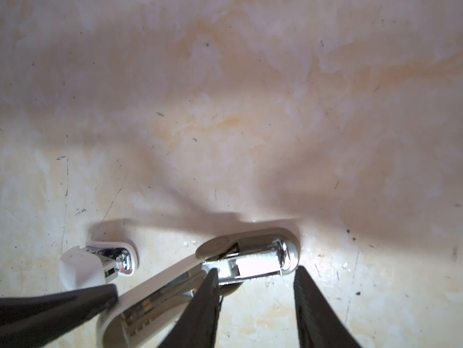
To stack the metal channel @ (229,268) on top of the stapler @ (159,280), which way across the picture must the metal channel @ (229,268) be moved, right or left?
Left.
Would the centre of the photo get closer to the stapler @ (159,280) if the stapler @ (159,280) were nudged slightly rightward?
Yes.
